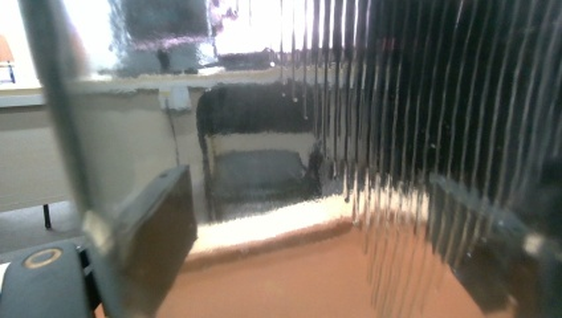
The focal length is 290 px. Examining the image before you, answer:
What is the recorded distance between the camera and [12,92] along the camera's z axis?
3.473 feet

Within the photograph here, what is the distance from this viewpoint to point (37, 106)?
3.608 ft

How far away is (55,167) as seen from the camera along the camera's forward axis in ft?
3.90

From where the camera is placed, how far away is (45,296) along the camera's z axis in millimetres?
58

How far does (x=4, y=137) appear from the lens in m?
1.09

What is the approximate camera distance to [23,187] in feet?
3.83

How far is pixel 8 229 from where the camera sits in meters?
1.40

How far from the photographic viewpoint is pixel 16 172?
114.0 cm
